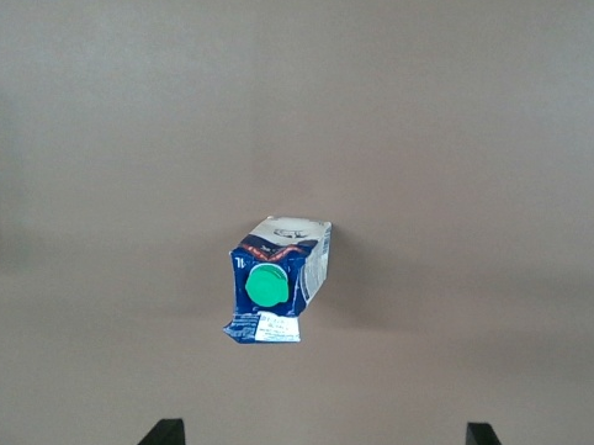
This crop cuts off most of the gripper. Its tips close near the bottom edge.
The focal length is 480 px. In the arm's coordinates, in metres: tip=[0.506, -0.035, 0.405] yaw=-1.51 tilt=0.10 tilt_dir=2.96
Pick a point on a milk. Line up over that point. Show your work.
Milk: at (279, 284)
Going straight down, the gripper lands at: (356, 238)
Error right in the image ~ -0.055 m
Error up in the image ~ -0.002 m
Image right, in the arm's axes = (cos(yaw), sin(yaw)) = (cos(-1.51), sin(-1.51)) = (0.061, -0.998)
Image up, in the arm's axes = (-sin(yaw), cos(yaw)) = (0.998, 0.061)
Move = error right * image right + error up * image up = -0.055 * (0.061, -0.998) + (-0.002) * (0.998, 0.061) = (-0.005, 0.055) m
Goal = tip + move = (0.506, -0.035) + (-0.005, 0.055) = (0.501, 0.020) m
Length of the move = sqrt((-0.005)**2 + 0.055**2) = 0.055 m
Lined up already (within 0.02 m)? 0.055 >= 0.02, so no
